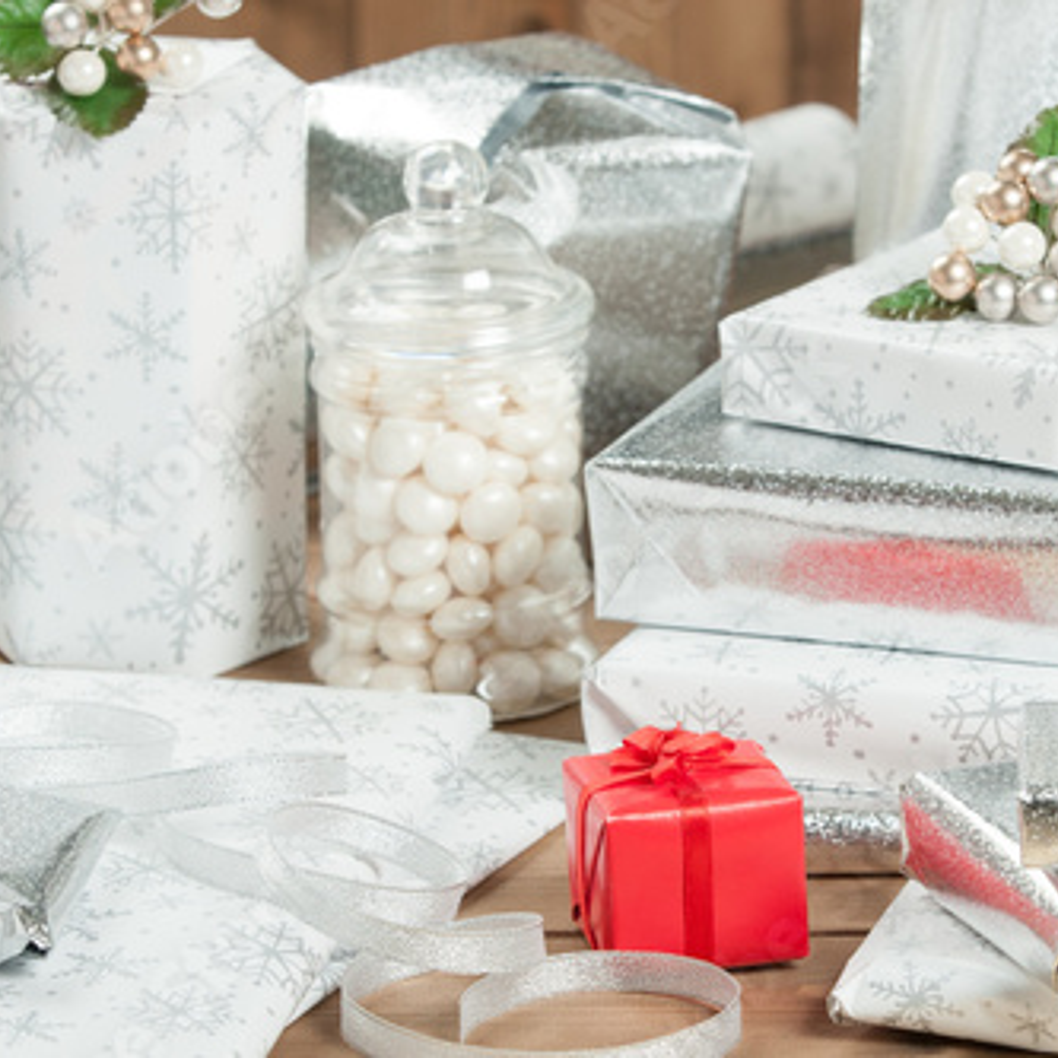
The red gift box seen at column 687, row 849 measures 7.0 centimeters across.
Of the glass jar lid seen at column 446, row 274 and the red gift box seen at column 687, row 849, the more remote from the camera is the glass jar lid.
The z-distance from the camera to the glass jar with lid seen at column 452, row 449 is 124.8 centimeters.
Side to side, the width of the glass jar with lid seen at column 452, row 449 is about 8.4 centimeters.
The span of the glass jar lid seen at column 446, row 274 from edge to edge is 8.9 centimeters.
Physically, the glass jar with lid seen at column 452, row 449 is about 18.1 centimeters in length.
The small gift box seen at column 992, row 370 sits 120.0 centimeters from the camera.
